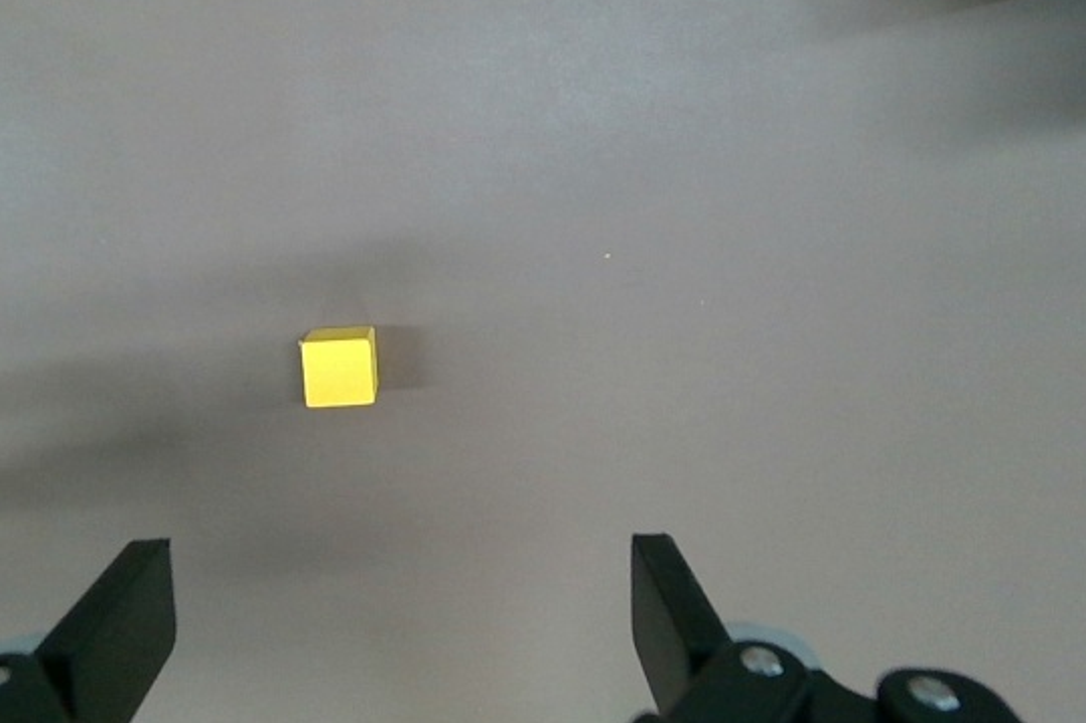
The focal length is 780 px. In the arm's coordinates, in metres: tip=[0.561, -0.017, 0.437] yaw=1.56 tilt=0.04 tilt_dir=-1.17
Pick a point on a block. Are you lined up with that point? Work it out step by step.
Block: at (341, 367)
Where the gripper would land: (458, 268)
Gap right in the picture ≈ -0.083 m
Gap up in the picture ≈ -0.065 m
Picture right, in the arm's axes = (cos(yaw), sin(yaw)) = (cos(1.56), sin(1.56)) = (0.011, 1.000)
Picture up, in the arm's axes = (-sin(yaw), cos(yaw)) = (-1.000, 0.011)
Move = gap right * picture right + gap up * picture up = -0.083 * (0.011, 1.000) + (-0.065) * (-1.000, 0.011) = (0.064, -0.084) m
New position = tip + move = (0.561, -0.017) + (0.064, -0.084) = (0.625, -0.101) m
Length of the move = sqrt(0.064^2 + (-0.084)^2) = 0.106 m
Lined up (within 0.02 m)? 0.106 >= 0.02, so no
